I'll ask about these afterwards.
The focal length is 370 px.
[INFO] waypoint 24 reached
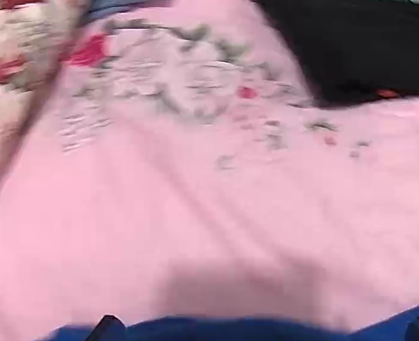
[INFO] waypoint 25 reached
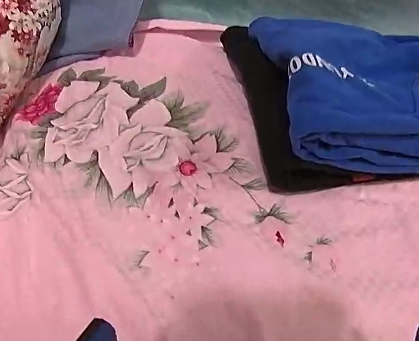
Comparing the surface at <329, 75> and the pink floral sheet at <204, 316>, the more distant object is the surface at <329, 75>.
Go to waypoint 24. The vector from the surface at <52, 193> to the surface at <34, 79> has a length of 13.0 cm.
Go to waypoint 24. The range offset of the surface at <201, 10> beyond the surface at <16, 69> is 14.0 cm.
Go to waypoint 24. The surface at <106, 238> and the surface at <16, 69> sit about 18.1 cm from each other.
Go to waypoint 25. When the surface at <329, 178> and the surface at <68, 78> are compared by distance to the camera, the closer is the surface at <329, 178>.
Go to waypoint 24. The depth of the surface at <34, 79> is 32.9 cm.
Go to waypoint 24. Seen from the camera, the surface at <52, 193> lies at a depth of 27.4 cm.
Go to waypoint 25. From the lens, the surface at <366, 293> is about 20.9 cm away.
